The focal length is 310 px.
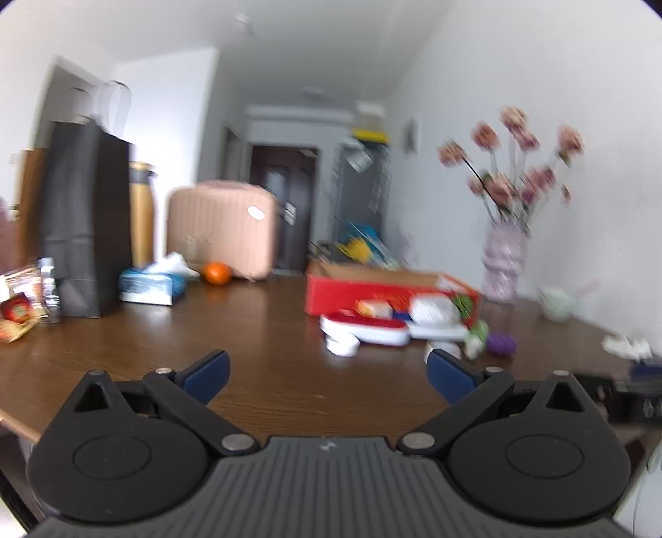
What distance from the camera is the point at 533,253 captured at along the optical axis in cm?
94.9

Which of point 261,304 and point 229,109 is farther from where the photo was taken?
point 229,109

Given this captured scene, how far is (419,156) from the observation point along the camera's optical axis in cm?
230.8

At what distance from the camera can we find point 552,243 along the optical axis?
842 millimetres

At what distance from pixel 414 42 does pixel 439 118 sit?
95.4cm

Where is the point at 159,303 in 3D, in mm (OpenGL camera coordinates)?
(-316, -50, -512)

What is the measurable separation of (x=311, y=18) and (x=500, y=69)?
183.1 centimetres

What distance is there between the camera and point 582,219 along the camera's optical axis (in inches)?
27.28

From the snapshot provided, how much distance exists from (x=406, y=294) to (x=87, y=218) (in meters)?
0.560

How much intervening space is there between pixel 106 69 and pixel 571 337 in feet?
14.128

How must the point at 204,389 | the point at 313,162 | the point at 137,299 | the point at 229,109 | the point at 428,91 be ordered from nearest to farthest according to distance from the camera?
the point at 204,389, the point at 137,299, the point at 428,91, the point at 229,109, the point at 313,162

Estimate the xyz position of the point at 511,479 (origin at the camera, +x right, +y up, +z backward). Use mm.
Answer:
(35, -39, -42)

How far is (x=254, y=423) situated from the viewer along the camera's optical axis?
0.782 ft

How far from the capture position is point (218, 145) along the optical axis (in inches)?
130.54

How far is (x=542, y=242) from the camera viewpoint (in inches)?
35.37

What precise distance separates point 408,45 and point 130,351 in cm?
296.2

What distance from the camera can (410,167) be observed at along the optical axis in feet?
8.286

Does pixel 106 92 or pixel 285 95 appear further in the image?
pixel 285 95

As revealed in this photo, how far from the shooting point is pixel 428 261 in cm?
203.9

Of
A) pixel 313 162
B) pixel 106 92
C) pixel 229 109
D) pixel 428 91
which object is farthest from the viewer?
pixel 313 162

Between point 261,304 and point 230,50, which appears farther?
point 230,50

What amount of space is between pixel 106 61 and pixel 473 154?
12.537 feet

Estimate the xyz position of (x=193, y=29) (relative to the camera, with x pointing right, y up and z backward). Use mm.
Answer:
(-1303, 2350, -2018)
